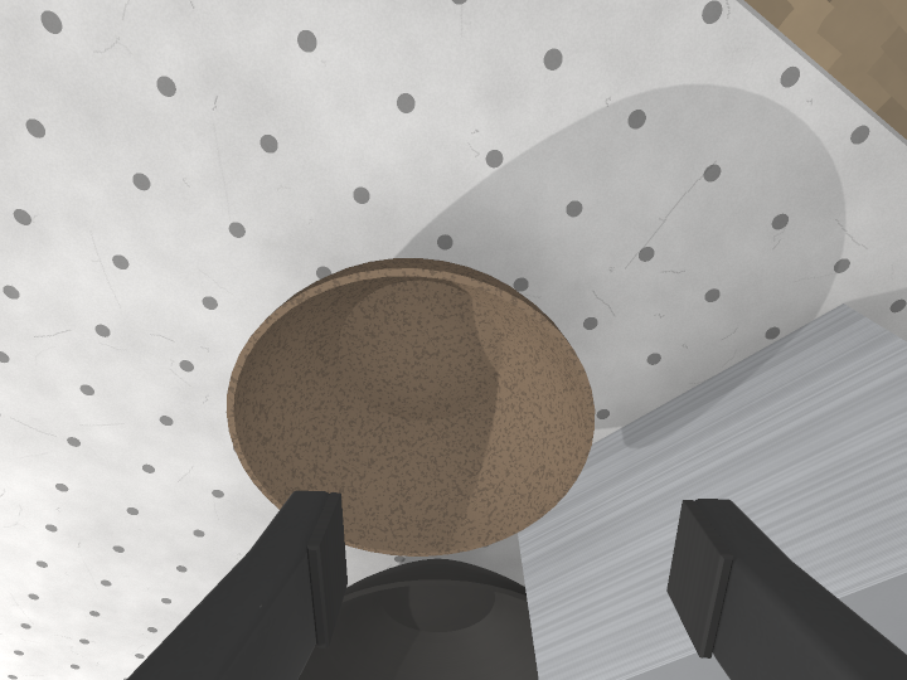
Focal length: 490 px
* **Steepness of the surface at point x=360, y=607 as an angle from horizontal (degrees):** 39
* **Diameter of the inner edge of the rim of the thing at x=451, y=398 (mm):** 123
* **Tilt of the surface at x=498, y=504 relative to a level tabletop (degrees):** 76
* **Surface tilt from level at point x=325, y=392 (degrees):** 57
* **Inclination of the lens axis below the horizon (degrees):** 60
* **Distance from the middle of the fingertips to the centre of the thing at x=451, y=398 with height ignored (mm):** 37
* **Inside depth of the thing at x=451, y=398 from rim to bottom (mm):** 56
